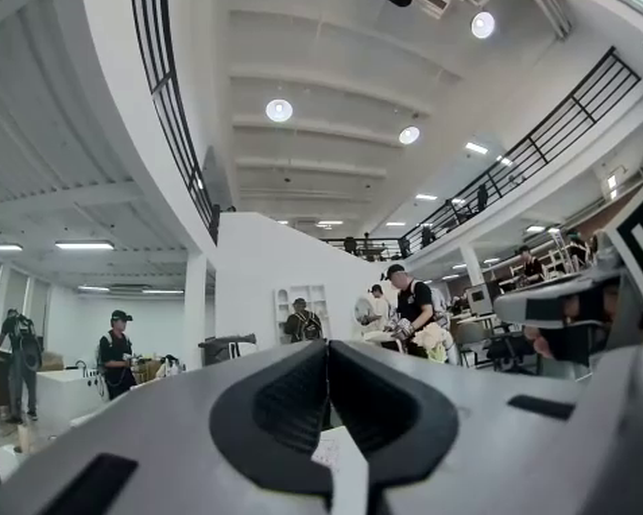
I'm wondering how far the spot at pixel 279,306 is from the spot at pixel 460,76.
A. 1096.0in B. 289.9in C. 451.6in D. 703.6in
B.
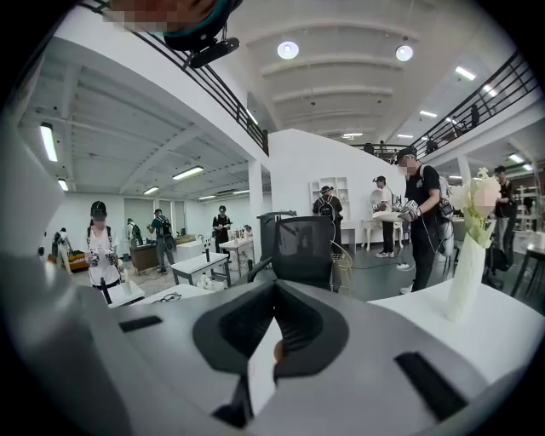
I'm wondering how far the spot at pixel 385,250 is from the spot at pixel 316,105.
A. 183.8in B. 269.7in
B.
